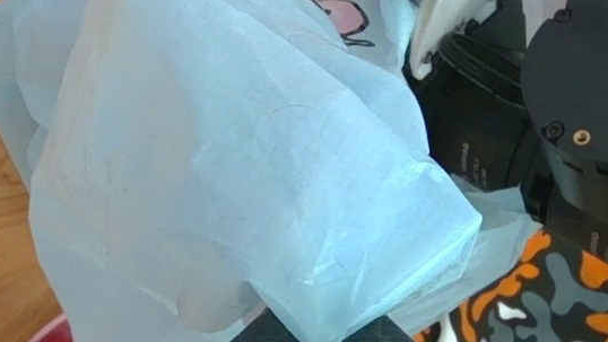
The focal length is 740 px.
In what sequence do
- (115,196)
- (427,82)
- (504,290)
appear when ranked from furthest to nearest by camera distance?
(504,290) → (427,82) → (115,196)

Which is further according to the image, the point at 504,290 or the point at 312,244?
the point at 504,290

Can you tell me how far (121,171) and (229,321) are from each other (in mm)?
37

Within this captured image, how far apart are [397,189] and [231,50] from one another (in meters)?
0.04

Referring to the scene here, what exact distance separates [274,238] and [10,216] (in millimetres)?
326

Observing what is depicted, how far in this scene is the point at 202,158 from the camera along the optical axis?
0.406 feet

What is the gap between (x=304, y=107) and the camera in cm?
11.8

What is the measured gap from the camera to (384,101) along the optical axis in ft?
0.39

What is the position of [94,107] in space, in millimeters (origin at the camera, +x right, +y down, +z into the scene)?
(-39, -12, 140)

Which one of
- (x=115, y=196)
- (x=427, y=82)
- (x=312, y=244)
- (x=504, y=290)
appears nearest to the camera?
(x=312, y=244)

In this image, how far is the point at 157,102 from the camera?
0.13 meters

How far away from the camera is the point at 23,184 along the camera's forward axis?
1.333ft

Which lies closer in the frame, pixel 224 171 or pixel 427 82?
pixel 224 171

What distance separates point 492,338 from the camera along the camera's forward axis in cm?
48.3

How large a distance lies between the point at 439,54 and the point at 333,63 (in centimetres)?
14.7

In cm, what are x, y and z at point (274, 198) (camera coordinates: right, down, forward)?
(-0.5, 0.4, 11.4)

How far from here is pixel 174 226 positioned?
0.13m

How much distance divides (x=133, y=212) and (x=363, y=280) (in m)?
0.05

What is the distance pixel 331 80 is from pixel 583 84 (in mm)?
94

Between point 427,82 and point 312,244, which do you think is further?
point 427,82

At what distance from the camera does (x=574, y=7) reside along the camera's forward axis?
0.20m

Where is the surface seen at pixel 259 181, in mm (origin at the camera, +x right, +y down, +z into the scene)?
(-7, 2, 116)

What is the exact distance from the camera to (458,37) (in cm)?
26.4
